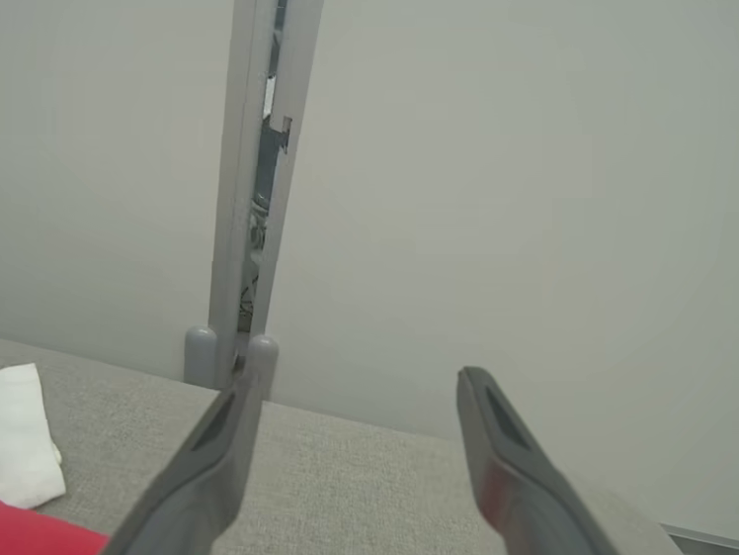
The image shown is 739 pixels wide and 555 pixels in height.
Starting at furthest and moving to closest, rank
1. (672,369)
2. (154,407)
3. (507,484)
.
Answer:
1. (672,369)
2. (154,407)
3. (507,484)

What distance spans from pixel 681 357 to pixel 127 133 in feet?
2.171

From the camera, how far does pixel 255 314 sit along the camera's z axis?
1.947 ft

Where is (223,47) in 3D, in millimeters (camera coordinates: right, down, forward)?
(-132, -205, 462)

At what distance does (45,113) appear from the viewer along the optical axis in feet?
1.574

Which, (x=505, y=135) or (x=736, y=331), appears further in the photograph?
(x=736, y=331)

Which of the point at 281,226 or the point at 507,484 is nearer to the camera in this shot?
the point at 507,484

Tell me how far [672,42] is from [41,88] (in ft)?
1.880

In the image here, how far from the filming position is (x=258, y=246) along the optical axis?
1.827 feet

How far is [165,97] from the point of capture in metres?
0.477

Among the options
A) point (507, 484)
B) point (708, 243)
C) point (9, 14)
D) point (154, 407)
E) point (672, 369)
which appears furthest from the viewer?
point (672, 369)

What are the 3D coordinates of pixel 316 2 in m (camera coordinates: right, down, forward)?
(-0.047, -0.238, 0.455)

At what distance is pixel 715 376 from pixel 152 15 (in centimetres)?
72.1

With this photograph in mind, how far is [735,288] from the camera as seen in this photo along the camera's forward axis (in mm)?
544

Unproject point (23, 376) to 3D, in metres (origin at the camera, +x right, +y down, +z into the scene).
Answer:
(-0.214, 0.060, 0.287)

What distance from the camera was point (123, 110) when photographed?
481mm

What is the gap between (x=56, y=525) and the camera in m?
0.180

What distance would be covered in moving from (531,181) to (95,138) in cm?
43.4

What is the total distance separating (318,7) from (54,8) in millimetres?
233

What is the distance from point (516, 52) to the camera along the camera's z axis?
18.21 inches

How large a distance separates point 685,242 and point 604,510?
0.321 meters

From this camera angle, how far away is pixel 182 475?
72 millimetres
